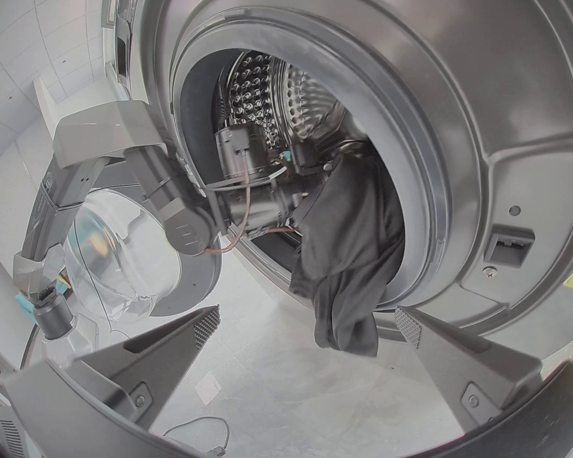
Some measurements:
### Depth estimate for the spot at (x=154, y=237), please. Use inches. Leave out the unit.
12.7

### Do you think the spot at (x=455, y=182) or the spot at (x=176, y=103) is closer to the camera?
spot at (x=455, y=182)

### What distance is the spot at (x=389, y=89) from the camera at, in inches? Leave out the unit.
2.1

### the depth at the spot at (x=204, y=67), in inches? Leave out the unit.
5.0

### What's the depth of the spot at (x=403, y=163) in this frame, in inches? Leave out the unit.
2.8

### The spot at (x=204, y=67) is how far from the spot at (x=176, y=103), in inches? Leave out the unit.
2.4

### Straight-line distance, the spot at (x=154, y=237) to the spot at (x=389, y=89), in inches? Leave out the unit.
15.8

